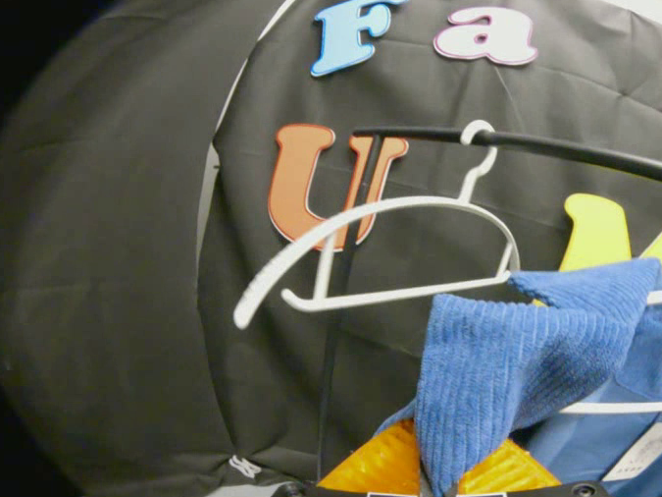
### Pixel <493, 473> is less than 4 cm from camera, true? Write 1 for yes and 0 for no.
0

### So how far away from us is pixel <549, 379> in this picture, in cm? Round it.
8 cm

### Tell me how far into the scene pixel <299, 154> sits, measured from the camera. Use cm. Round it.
69 cm

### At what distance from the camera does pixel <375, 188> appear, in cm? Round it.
63 cm

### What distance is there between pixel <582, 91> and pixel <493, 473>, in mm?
721 mm

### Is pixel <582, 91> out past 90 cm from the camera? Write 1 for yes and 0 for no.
0

